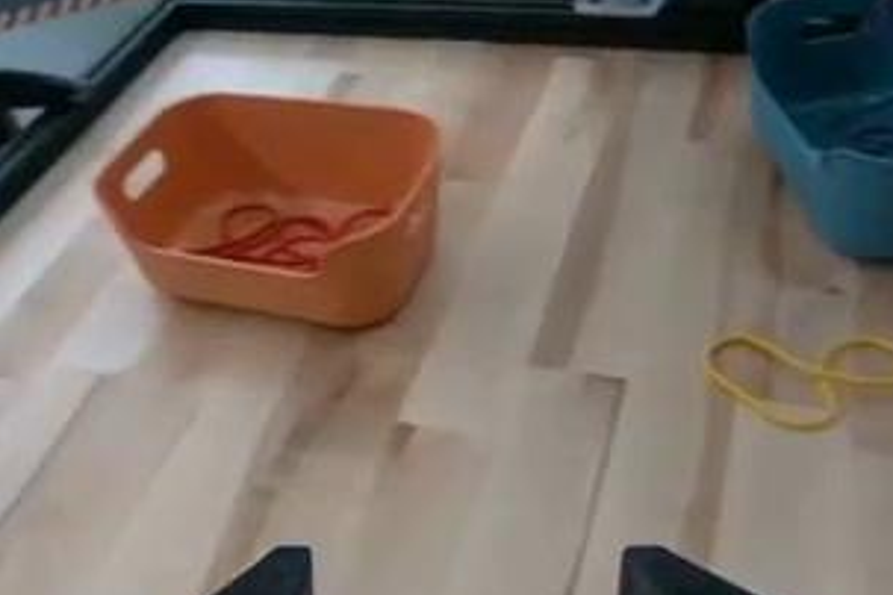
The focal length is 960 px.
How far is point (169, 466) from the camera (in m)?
0.399
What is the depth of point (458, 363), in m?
0.418
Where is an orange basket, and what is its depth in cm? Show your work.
Position in the image: (266, 192)
Edges: (97, 192), (435, 223)
Size in the image = √((435 − 97)² + (223 − 192)²) = 339 px
True size ≈ 16.2 cm
Distance from the camera = focal length × true size / size in the image = 960 × 16.2 / 339 = 45.9 cm
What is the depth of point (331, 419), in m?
0.405
